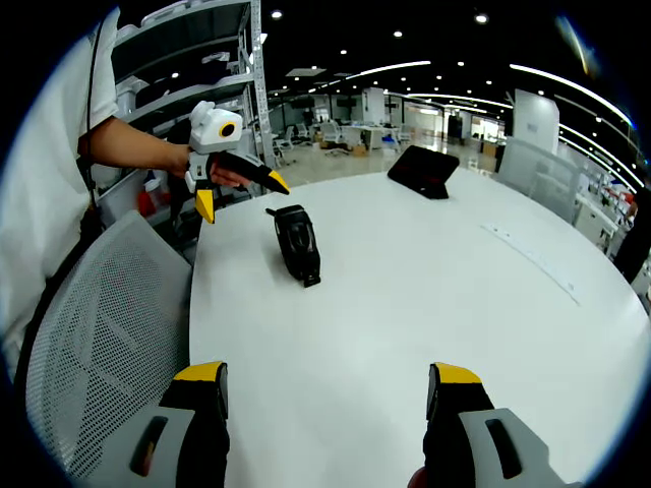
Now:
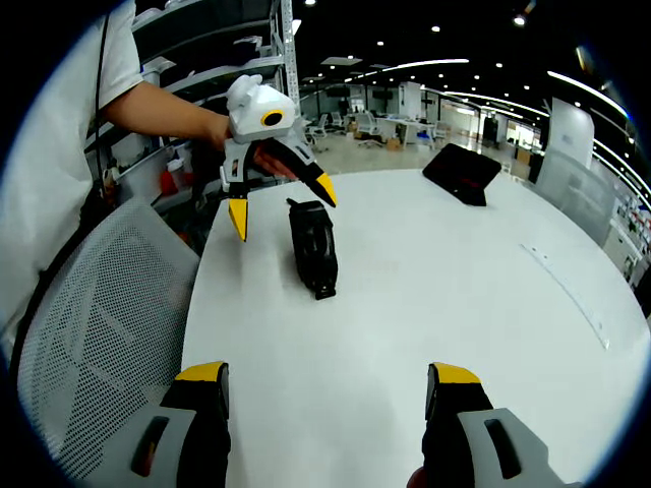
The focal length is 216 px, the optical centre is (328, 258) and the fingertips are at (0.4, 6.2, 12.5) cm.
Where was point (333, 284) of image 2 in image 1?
[318, 272]
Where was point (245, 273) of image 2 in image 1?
[238, 275]
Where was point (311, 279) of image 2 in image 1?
[298, 270]
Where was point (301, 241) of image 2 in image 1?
[288, 238]
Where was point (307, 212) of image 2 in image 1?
[290, 215]
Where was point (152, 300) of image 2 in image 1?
[153, 307]
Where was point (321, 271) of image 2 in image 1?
[307, 264]
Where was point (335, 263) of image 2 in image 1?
[317, 255]
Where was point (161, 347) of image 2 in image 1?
[164, 351]
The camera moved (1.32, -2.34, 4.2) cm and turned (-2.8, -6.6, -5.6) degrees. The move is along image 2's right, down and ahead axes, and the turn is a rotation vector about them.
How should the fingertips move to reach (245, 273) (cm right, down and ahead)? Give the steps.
Same point in image 1: (238, 275)
Lens distortion: too large to triangulate
Depth by eye ≈ 30.1 cm
Right of the camera ≈ -12.1 cm
Down from the camera ≈ 2.3 cm
Offset = (right, down, depth) - fingertips = (-12.1, 2.3, 30.1) - (0.4, 6.2, 12.5) = (-12.5, -3.9, 17.6) cm
Would closing now pinch that exact spot? no
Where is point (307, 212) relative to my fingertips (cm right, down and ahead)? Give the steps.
Same point in image 1: (290, 215)
Lens distortion: small
Without the rotation = (290, 215) rotated by (2.8, 6.6, 5.6) degrees = (320, 202)
Disparity in x = 320 - 307 = 13 px
Pixels from centre = 320 - 328 = -8 px
Depth = (focal length × move right - pixels from centre × move ahead) / disparity = (216 × 1.32 - (-8) × 4.2) / 13 = (285.12 - (-33.6)) / 13 = 318.72 / 13 = 24.5 cm
Right of the camera = (x - centre x) × depth / focal length = (307 - 328) × 24.5 / 216 = -2.4 cm
Down from the camera = (y - centre y) × depth / focal length = (212 - 258) × 24.5 / 216 = -5.2 cm
Offset = (right, down, depth) - fingertips = (-2.4, -5.2, 24.5) - (0.4, 6.2, 12.5) = (-2.8, -11.4, 12.0) cm
Would closing now pinch that exact spot? no
